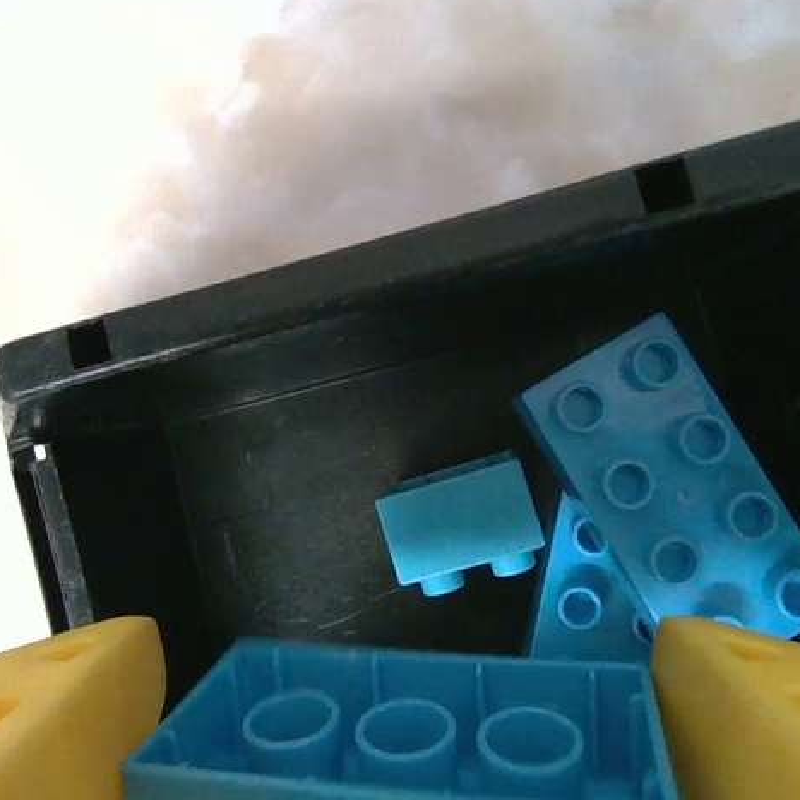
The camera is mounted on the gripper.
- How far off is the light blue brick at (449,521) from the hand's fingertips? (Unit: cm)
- 4.9 centimetres.
